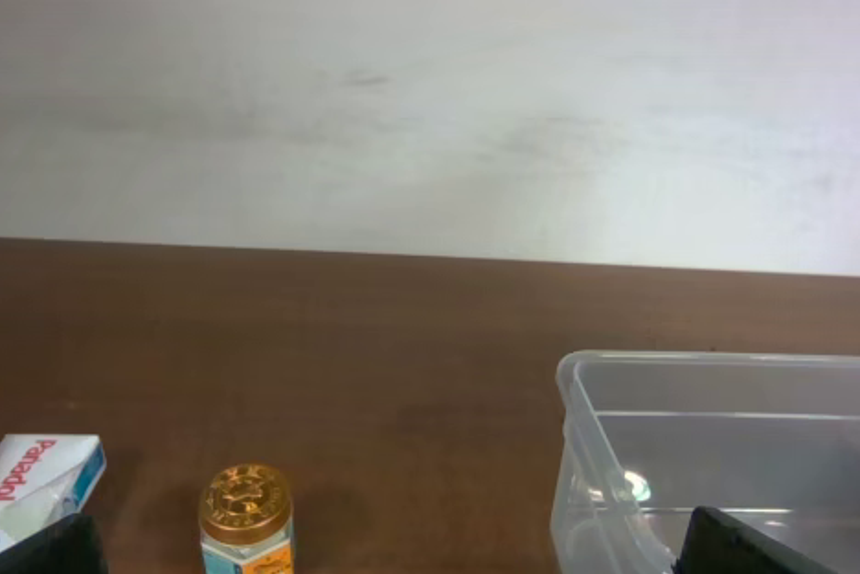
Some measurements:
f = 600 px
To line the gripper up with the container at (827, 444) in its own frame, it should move 22 centimetres to the right and 12 centimetres down.
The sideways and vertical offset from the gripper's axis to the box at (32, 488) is 18 centimetres to the left and 12 centimetres down.
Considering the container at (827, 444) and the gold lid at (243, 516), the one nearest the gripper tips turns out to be the gold lid.
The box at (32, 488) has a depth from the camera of 28 centimetres.
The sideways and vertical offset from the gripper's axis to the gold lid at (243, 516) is 7 centimetres to the left and 11 centimetres down.
